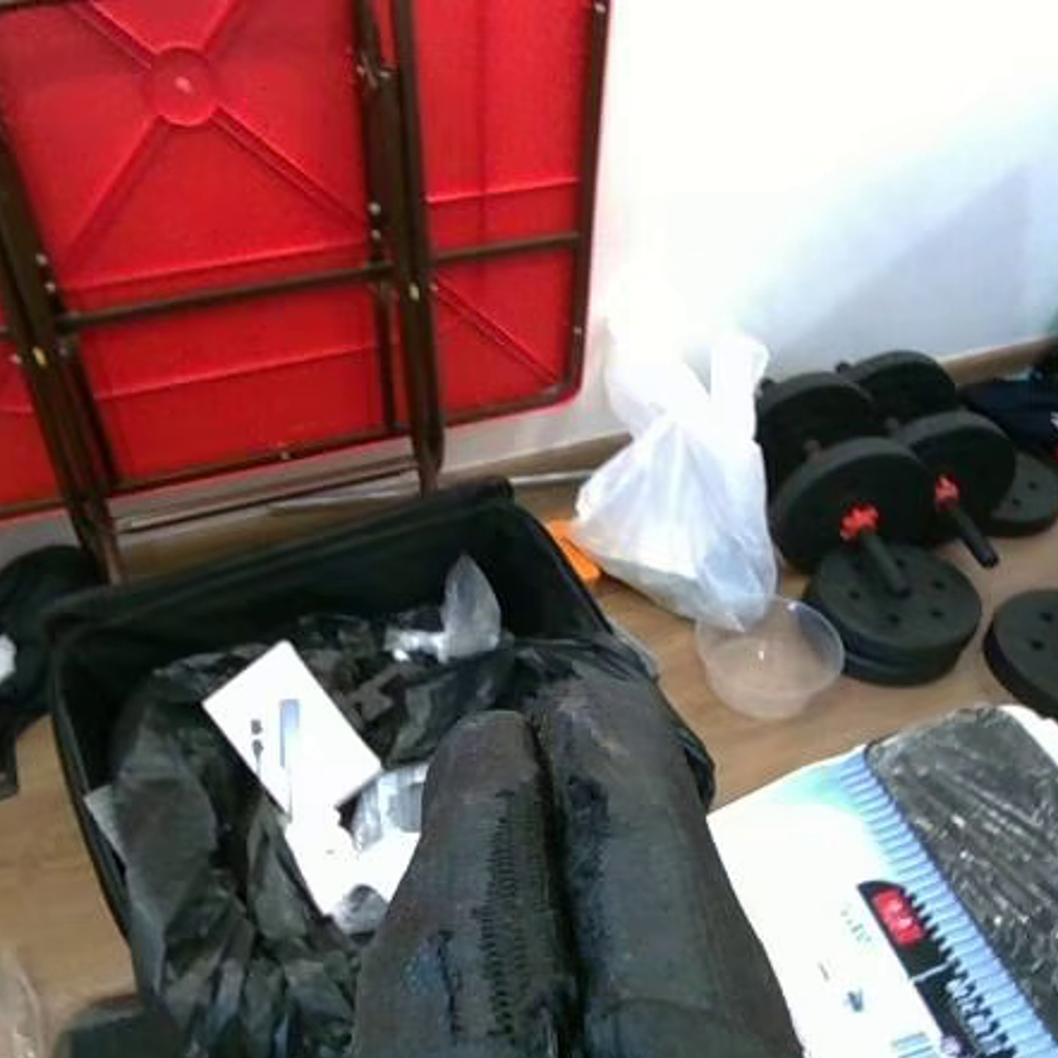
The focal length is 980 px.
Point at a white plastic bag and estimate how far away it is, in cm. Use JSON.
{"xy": [671, 513], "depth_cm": 123.5}
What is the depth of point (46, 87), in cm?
86.6
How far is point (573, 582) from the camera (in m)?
0.939
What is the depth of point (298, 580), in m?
0.945
